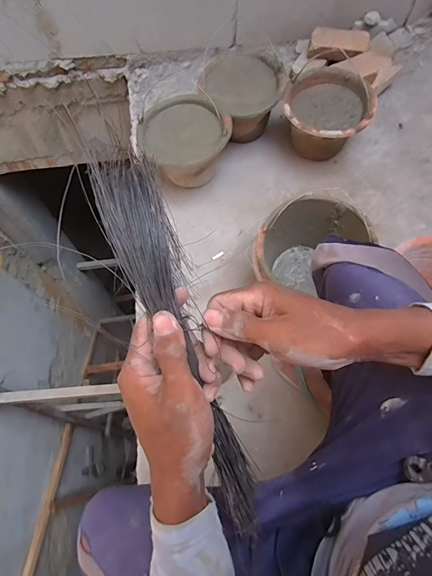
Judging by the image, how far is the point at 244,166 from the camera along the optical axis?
106.5 centimetres

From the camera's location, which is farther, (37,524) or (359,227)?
(37,524)

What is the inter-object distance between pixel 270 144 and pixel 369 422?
900 millimetres

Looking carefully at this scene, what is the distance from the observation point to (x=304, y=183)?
3.369 feet

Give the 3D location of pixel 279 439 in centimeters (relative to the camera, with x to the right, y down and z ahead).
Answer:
(14.0, 33.6, 77.6)

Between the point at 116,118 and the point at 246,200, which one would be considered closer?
the point at 246,200

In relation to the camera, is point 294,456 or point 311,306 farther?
point 294,456

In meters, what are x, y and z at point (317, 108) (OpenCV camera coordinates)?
(0.292, -0.520, 1.010)

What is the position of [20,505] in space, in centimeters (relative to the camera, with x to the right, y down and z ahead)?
(-102.5, 114.1, 183.7)

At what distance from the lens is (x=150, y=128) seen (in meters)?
0.95

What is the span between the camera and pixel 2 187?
1734 millimetres

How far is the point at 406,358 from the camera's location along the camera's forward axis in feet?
0.99

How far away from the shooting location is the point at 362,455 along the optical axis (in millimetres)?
425

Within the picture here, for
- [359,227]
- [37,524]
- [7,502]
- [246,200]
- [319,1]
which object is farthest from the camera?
[37,524]

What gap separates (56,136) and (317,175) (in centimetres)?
113.8

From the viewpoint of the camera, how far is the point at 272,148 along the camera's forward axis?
1083mm

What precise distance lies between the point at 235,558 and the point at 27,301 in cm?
223.4

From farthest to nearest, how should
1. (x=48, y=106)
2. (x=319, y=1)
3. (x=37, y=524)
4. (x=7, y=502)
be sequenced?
1. (x=37, y=524)
2. (x=7, y=502)
3. (x=48, y=106)
4. (x=319, y=1)

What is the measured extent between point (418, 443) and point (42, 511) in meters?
2.33

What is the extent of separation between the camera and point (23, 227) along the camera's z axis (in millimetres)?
2004

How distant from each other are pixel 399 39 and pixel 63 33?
44.68 inches

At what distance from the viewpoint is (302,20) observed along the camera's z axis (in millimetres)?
1181

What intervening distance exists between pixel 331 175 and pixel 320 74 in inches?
12.03
